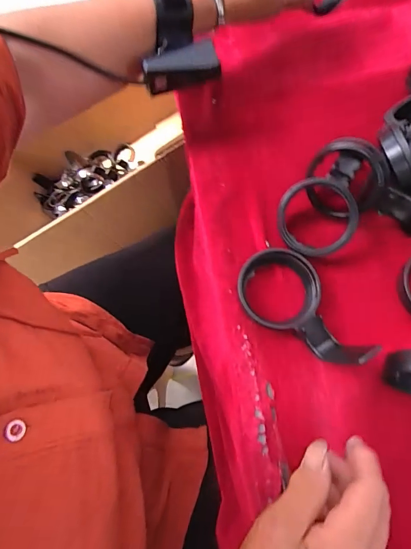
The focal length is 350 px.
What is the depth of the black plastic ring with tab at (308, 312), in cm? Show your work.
Edge pixels: (261, 251), (355, 364)
True size ≈ 12.6 cm
Size in the image = √((355 − 261)² + (364 − 251)²) = 147 px
Distance from the camera = focal length × true size ÷ size in the image = 350 × 12.6 ÷ 147 = 30.0 cm
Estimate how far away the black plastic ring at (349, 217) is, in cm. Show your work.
Edge pixels: (277, 217), (359, 217)
True size ≈ 7.3 cm
Size in the image = 359 − 277 = 82 px
Distance from the camera = focal length × true size ÷ size in the image = 350 × 7.3 ÷ 82 = 31.2 cm
